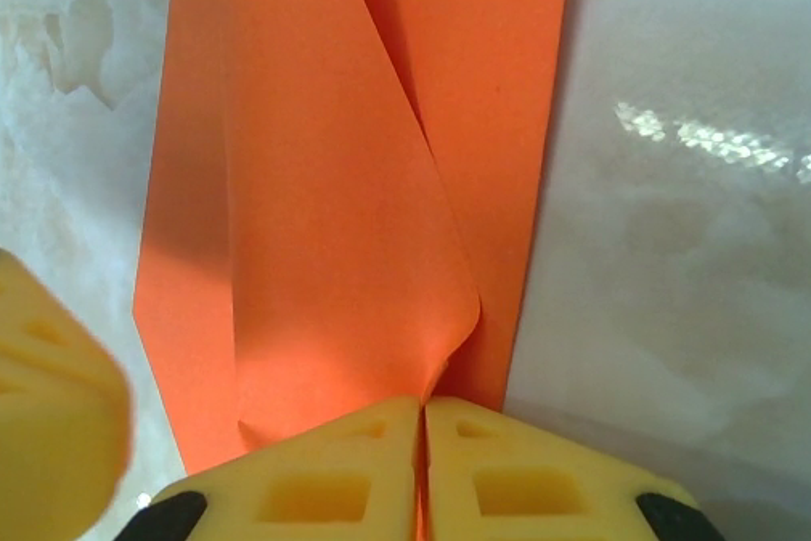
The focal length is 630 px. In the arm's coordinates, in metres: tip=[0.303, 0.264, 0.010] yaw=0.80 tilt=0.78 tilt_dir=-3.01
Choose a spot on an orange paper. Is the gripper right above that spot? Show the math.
Orange paper: pixel (374, 5)
Spot straight below the gripper: (429, 425)
Error right in the image ≈ -0.007 m
Error up in the image ≈ 0.063 m
Image right, in the arm's axes = (cos(yaw), sin(yaw)) = (cos(0.80), sin(0.80)) = (0.697, 0.717)
Image up, in the arm's axes = (-sin(yaw), cos(yaw)) = (-0.717, 0.697)
Move = error right × image right + error up × image up = -0.007 × (0.697, 0.717) + 0.063 × (-0.717, 0.697) = (-0.050, 0.039) m
Target = tip + move = (0.303, 0.264) + (-0.050, 0.039) = (0.253, 0.303) m
Length of the move = √((-0.050)² + 0.039²) = 0.063 m
Lined up (within 0.02 m)? 0.063 ≥ 0.02, so no
